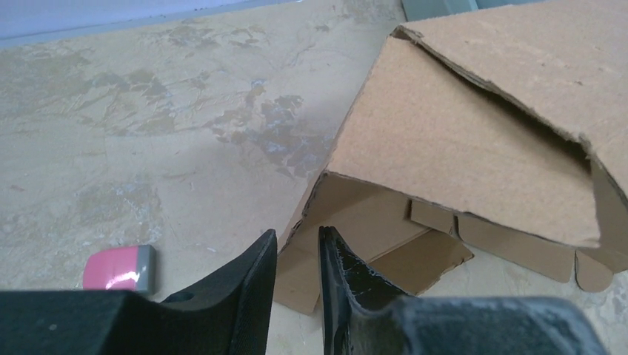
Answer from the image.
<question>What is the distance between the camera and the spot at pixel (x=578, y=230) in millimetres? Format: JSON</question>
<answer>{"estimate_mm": 86}</answer>
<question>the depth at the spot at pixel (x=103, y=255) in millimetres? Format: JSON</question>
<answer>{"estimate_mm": 276}</answer>
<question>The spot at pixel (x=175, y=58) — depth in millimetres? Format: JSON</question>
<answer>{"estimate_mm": 412}</answer>
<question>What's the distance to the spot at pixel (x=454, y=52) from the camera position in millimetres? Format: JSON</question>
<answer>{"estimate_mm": 111}</answer>
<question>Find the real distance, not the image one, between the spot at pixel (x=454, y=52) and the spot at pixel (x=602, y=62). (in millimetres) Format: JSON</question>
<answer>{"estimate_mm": 57}</answer>
